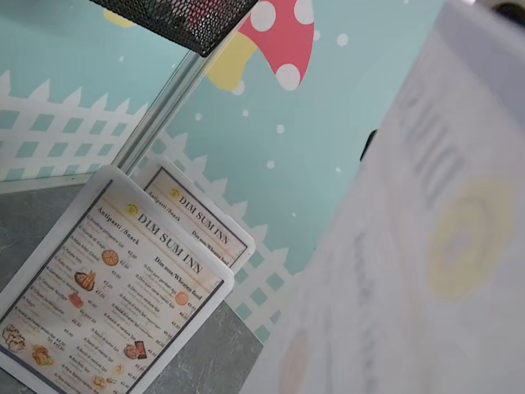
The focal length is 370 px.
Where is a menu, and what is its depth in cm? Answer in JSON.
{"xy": [109, 303], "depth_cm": 37.4}
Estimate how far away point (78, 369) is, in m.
0.383
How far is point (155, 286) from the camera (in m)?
0.375
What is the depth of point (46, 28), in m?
0.440
